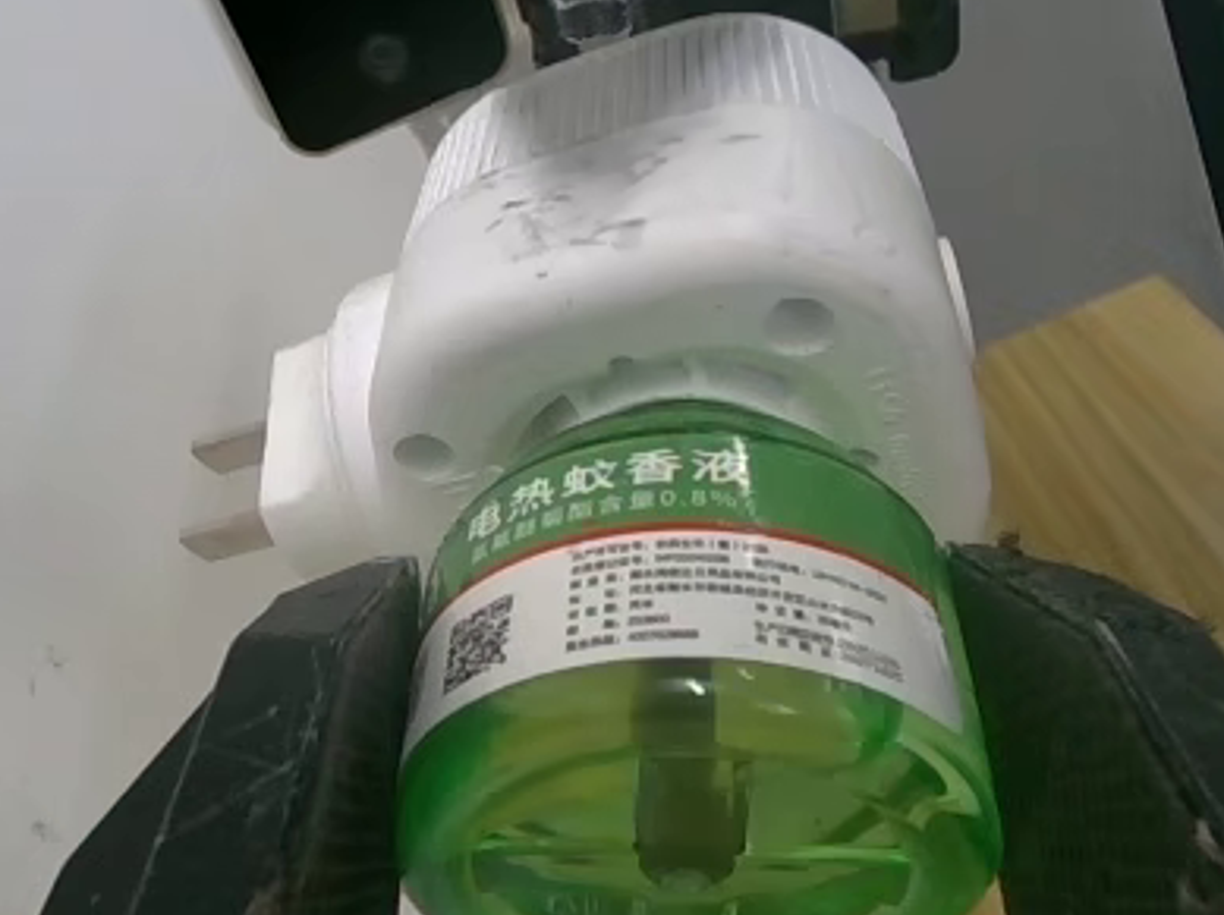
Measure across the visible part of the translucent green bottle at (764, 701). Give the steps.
Actual span ≈ 3.6 cm
Edge pixels: (413, 701), (970, 701)
Span in the image = 970 − 413 = 557 px
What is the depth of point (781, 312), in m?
0.097
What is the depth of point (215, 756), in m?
0.069
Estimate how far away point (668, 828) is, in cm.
7.7
